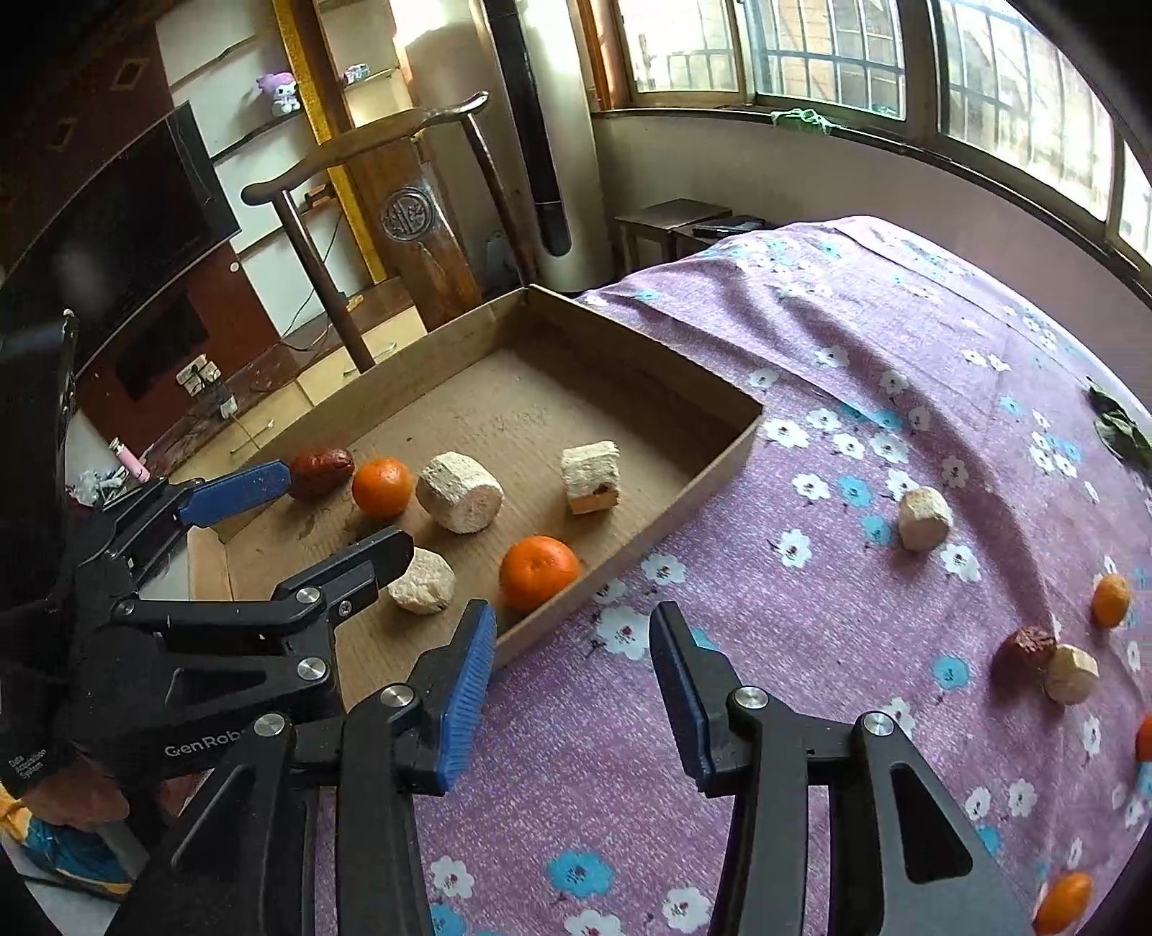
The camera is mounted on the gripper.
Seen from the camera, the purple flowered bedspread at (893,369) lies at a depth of 0.232 meters.
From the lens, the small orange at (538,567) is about 0.175 meters away.
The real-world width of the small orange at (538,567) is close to 0.032 meters.
